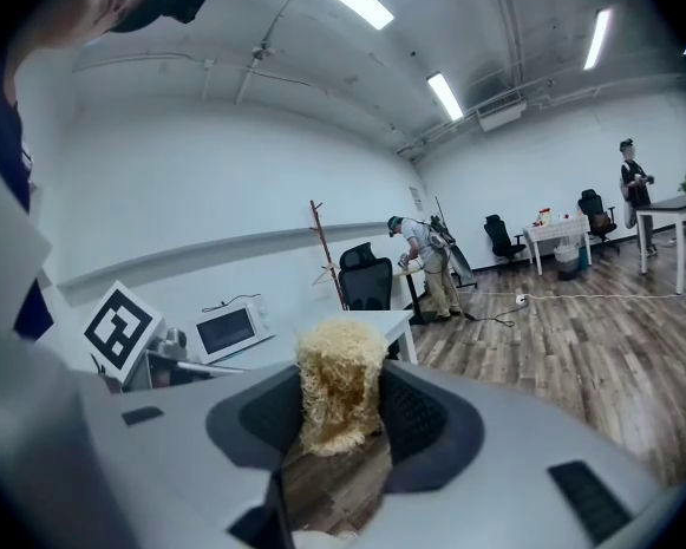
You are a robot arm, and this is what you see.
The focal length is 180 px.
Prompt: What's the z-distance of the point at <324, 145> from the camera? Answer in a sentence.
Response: Seen from the camera, the point at <324, 145> lies at a depth of 201.3 cm.

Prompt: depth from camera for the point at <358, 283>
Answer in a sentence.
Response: In this image, the depth of the point at <358, 283> is roughly 136.0 cm.

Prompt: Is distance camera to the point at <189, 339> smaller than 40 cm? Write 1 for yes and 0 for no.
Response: 0

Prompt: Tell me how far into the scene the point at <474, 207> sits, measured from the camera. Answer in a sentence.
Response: The estimated depth of the point at <474, 207> from the camera is 311.1 cm.

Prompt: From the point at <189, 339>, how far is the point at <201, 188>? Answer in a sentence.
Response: Measured in 3D, the distance from the point at <189, 339> to the point at <201, 188> is 110.9 cm.

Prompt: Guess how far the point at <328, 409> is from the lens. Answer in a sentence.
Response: The camera sees the point at <328, 409> at a depth of 8.2 cm.

